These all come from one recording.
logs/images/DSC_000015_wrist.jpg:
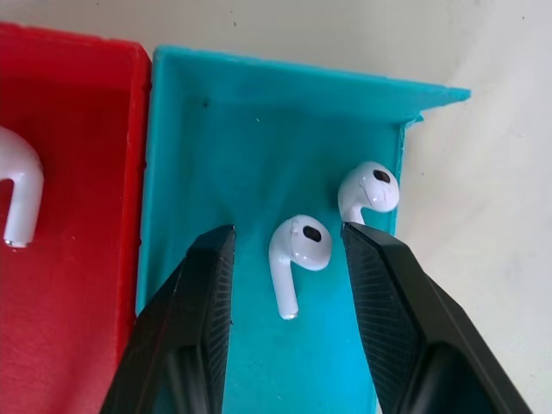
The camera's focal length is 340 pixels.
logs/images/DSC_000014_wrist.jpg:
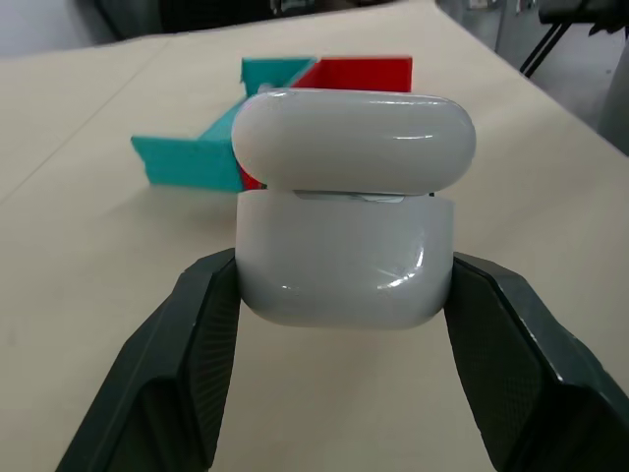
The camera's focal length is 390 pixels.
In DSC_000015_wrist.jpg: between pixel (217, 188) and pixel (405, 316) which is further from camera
pixel (217, 188)
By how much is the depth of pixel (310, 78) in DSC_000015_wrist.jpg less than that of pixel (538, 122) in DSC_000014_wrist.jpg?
0.229 m
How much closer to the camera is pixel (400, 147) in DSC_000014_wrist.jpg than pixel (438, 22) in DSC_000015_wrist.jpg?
0.048 m
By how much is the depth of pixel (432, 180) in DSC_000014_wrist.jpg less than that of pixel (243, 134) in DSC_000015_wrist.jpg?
0.029 m
